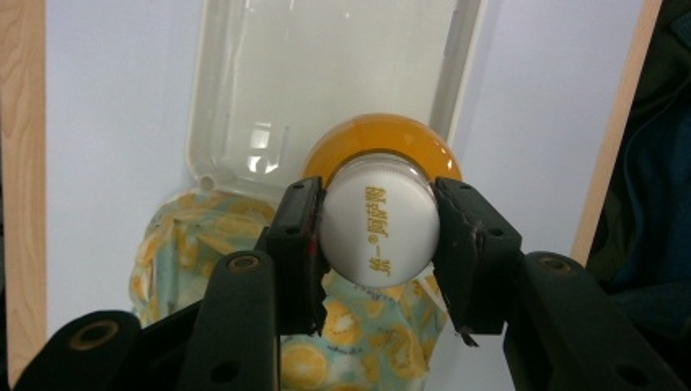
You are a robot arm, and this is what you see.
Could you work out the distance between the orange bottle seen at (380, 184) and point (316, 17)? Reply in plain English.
Estimated: 24.9 centimetres.
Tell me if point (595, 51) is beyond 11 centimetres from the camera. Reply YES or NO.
YES.
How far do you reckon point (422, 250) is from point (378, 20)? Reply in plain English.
About 24.8 centimetres apart.
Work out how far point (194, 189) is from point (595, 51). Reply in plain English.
Approximately 34.4 centimetres.
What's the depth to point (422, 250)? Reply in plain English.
That's 9.1 centimetres.
